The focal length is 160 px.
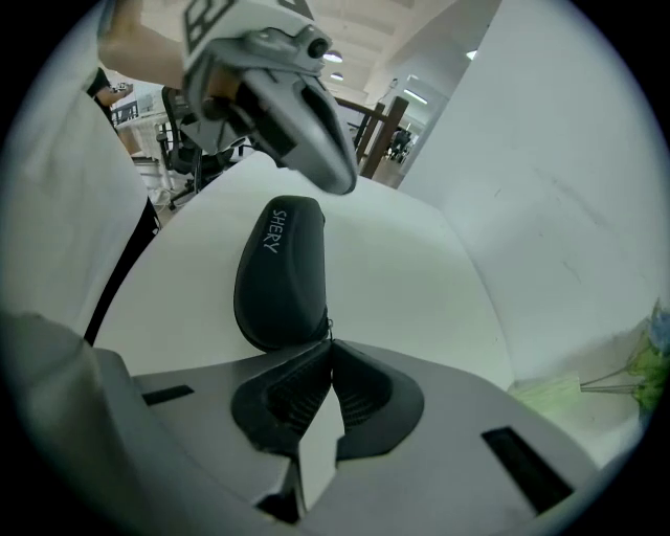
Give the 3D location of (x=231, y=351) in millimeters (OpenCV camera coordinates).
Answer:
(-82, 70, 105)

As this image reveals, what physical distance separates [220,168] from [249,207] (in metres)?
1.359

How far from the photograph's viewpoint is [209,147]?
0.333ft

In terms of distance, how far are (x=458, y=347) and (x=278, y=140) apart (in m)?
0.296

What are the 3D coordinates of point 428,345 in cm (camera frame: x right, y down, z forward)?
(11.7, 10.1, 16.4)

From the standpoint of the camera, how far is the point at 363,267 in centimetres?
21.1

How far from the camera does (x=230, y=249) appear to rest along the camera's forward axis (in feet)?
0.526

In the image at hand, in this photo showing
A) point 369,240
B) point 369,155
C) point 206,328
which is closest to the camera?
point 206,328

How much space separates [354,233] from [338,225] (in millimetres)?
29

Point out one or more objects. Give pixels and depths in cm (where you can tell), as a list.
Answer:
- white table (419,262): 25.5 cm
- dark glasses case (277,273)

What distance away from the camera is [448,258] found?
295 mm

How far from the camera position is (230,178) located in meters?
0.240

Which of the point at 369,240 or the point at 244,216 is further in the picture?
the point at 369,240

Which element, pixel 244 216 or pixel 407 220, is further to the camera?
pixel 407 220

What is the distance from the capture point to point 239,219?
0.622 feet

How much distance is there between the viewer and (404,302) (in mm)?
195

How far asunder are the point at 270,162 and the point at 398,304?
1.269 feet

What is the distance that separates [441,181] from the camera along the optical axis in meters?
0.491
